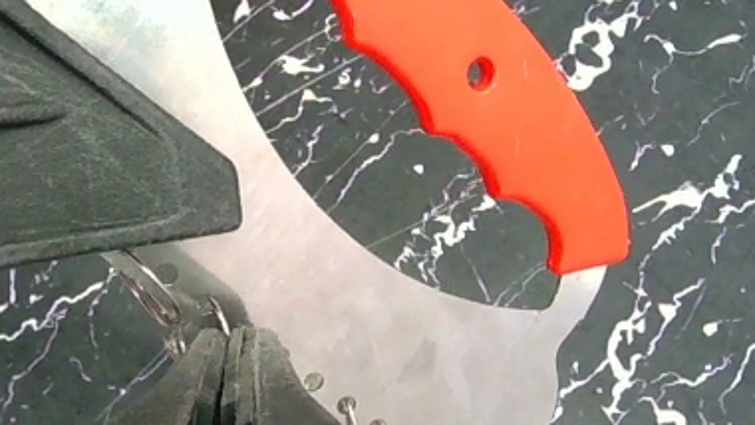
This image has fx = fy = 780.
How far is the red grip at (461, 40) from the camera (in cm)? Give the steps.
Actual span ≈ 2.6 cm
Opposite edges: (409, 93), (501, 0)
Span in the image = √((501 − 409)² + (93 − 0)²) = 131 px
Depth = focal length × actual span / span in the image = 780 × 2.6 / 131 = 15.5 cm
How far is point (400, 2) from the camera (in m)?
0.145
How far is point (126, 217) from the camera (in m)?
0.131
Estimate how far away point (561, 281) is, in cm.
17.5
